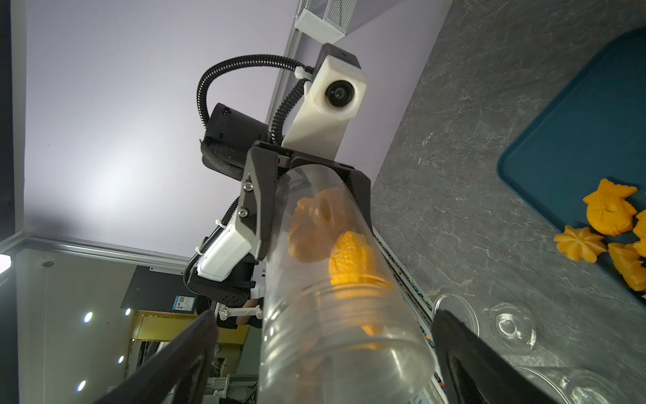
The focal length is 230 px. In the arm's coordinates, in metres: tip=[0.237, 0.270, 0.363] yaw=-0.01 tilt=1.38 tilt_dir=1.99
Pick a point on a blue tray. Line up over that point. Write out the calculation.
Blue tray: at (582, 143)
Where the gripper would land: (326, 325)
Offset right in the image ≈ 0.058 m
Offset up in the image ≈ 0.222 m
Image right, in the arm's axes = (cos(yaw), sin(yaw)) = (cos(-0.01), sin(-0.01)) = (1.000, -0.010)
Image up, in the arm's axes = (-sin(yaw), cos(yaw)) = (0.010, 1.000)
Move = offset right × image right + offset up × image up = 0.058 × (1.000, -0.010) + 0.222 × (0.010, 1.000) = (0.060, 0.221) m
New position = tip + move = (0.237, 0.270) + (0.060, 0.221) = (0.297, 0.491) m
Distance to move = √(0.060² + 0.221²) = 0.229 m
Already lined up (within 0.02 m)? 0.229 ≥ 0.02, so no
